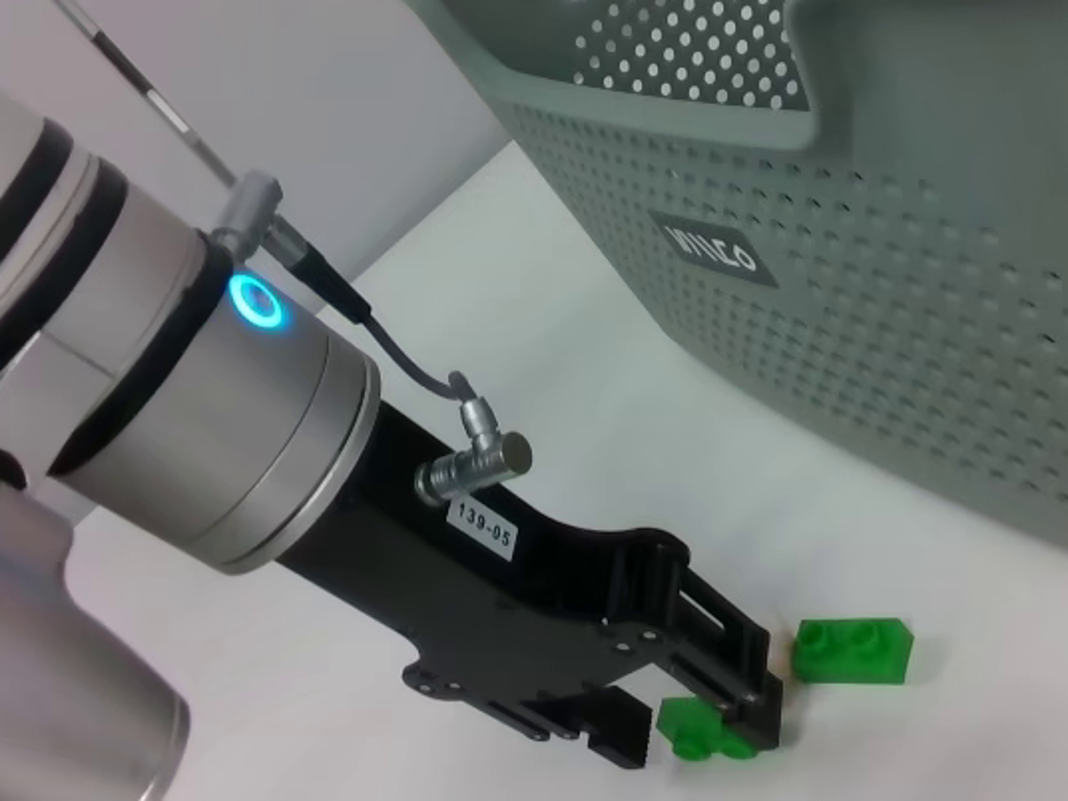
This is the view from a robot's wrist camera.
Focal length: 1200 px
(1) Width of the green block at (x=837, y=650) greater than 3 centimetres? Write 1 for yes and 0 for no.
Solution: 0
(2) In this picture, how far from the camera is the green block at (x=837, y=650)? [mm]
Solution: 339 millimetres
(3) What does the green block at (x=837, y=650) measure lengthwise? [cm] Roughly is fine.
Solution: 3 centimetres
